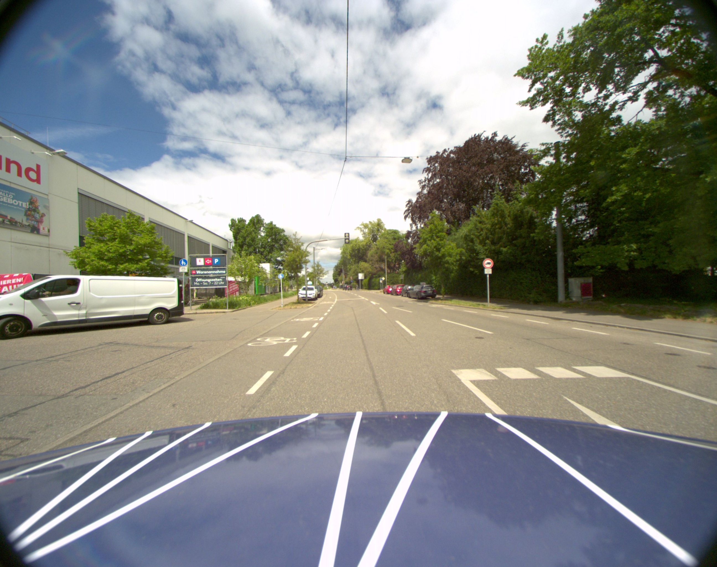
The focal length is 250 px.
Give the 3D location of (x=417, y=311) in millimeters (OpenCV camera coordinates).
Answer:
(3390, 1467, 14887)

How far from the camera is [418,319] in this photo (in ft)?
36.9

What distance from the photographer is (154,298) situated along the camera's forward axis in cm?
999

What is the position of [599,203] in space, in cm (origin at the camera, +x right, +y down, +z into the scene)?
(1462, -503, 1535)

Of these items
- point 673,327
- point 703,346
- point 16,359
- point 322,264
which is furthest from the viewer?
point 322,264

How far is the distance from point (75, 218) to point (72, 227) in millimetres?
792

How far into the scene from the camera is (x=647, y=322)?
8.93m

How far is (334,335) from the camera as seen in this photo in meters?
8.57

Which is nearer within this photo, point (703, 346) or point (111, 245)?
point (703, 346)

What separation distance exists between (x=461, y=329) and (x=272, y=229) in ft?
174

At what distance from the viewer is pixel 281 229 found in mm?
54593

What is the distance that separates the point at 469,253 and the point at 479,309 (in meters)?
6.38

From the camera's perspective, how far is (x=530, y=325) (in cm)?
946

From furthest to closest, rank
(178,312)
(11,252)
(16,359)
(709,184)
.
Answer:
(11,252) → (178,312) → (709,184) → (16,359)

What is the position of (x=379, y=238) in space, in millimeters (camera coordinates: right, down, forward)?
(5418, -13194, 69482)

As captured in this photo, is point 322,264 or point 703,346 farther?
point 322,264

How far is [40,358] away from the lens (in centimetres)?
594

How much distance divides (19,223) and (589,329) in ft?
99.0

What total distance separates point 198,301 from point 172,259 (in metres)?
4.89

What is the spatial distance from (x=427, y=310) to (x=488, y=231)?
321 inches

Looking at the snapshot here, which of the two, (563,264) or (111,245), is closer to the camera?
(563,264)

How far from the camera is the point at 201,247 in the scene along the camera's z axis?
39.3 metres

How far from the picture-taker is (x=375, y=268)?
69.7 m
